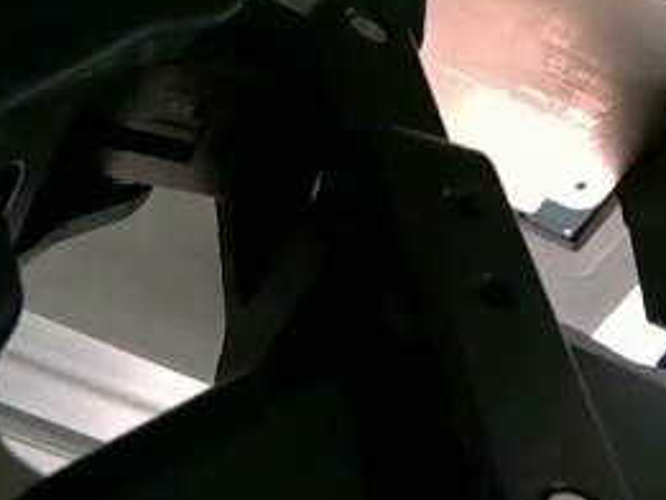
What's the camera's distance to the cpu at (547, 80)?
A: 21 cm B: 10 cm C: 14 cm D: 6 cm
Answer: C
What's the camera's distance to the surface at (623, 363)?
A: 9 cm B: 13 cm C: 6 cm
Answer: A
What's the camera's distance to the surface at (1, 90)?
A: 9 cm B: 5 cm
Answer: A
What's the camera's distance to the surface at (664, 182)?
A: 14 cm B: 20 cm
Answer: A
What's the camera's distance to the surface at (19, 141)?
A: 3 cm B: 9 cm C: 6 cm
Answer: B
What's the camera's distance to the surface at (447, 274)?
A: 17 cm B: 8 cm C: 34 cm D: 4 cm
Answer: B
